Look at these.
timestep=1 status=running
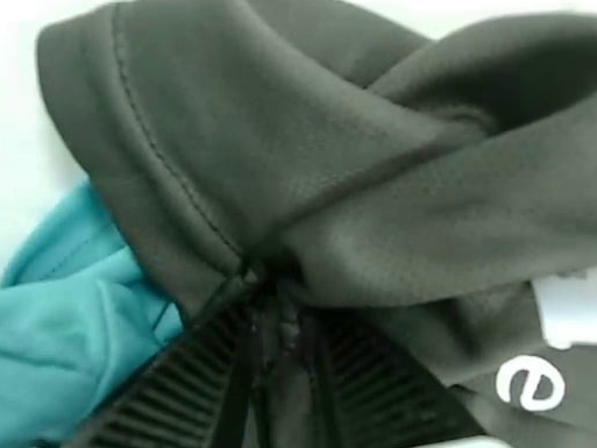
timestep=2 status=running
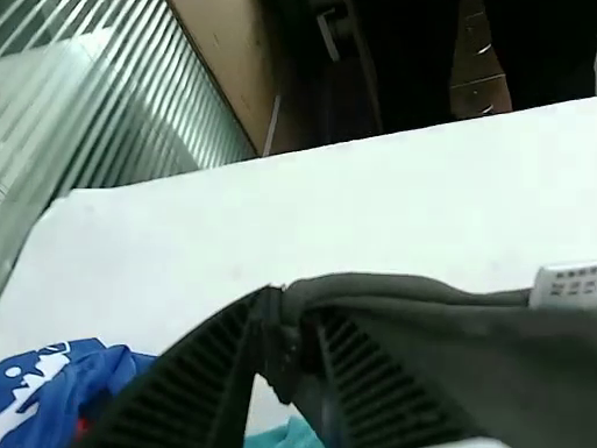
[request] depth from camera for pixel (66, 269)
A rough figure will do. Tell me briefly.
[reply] Looking through the camera, pixel (66, 269) is about 0.62m away.
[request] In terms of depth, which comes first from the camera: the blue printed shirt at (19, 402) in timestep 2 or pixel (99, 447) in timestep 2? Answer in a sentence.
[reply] Of the blue printed shirt at (19, 402) in timestep 2 and pixel (99, 447) in timestep 2, the lower depth value goes to pixel (99, 447) in timestep 2.
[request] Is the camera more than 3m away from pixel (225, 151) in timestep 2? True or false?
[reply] False
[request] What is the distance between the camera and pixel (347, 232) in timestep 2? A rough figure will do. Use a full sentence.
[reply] The camera's distance to pixel (347, 232) in timestep 2 comes out to 0.52m.
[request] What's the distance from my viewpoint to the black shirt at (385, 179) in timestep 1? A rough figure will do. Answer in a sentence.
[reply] The depth of the black shirt at (385, 179) in timestep 1 is 0.11m.
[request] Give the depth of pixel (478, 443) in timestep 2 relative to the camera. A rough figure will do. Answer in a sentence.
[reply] The range from the camera to pixel (478, 443) in timestep 2 is 0.08m.
